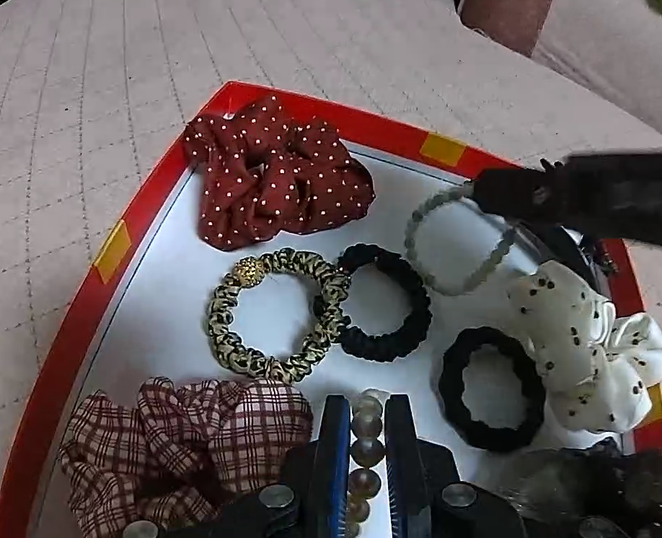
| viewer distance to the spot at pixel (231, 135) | 19.6 centimeters |
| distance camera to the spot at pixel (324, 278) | 18.8 centimeters |
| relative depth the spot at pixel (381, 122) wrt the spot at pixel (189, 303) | 6.7 centimeters |
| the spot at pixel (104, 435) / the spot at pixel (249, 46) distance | 32.1 centimeters |
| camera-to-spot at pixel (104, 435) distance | 11.4 centimeters |
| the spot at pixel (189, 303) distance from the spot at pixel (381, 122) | 15.1 centimeters |
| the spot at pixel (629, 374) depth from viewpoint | 16.7 centimeters |
